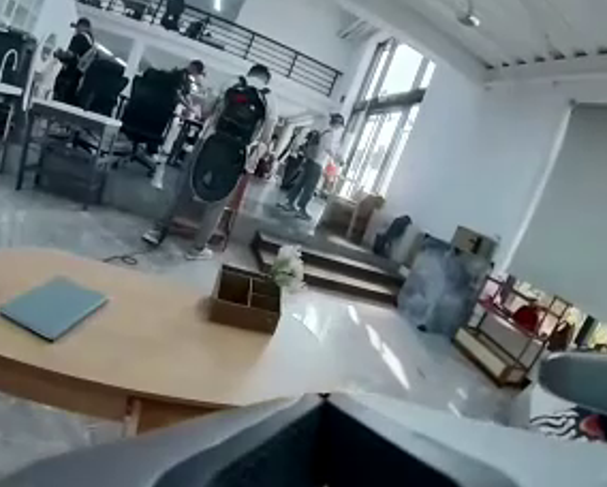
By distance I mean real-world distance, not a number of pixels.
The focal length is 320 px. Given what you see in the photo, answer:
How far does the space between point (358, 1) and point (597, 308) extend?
3.32m

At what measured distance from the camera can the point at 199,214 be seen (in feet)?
8.83

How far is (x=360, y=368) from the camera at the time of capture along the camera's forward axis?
68.26 inches

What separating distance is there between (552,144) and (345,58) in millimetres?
4189

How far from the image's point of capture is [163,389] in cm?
55.7

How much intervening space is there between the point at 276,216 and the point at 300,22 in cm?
391.7

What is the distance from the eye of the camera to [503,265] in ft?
8.52

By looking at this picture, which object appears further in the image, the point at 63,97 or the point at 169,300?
the point at 63,97

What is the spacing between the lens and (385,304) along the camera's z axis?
2955mm

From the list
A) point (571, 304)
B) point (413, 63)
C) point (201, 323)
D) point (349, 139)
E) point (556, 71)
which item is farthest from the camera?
point (349, 139)

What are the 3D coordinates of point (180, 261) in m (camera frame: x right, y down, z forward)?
(-0.876, 0.134, 2.215)

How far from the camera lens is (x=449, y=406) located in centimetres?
160.0

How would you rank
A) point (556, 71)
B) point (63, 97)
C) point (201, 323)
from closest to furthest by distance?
point (201, 323), point (556, 71), point (63, 97)

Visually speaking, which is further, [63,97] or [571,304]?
[63,97]

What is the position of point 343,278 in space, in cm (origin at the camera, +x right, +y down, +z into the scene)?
(36.6, 33.0, 294.4)

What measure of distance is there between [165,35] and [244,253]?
4.53 meters

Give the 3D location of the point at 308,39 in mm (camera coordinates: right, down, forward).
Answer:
(74, -3682, 5148)

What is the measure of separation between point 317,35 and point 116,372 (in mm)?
6140

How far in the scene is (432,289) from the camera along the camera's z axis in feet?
8.56

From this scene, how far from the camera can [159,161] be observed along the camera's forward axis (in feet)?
11.65

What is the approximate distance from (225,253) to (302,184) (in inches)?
78.32

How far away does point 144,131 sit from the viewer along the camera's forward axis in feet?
10.66

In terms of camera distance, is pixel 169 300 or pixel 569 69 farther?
pixel 569 69
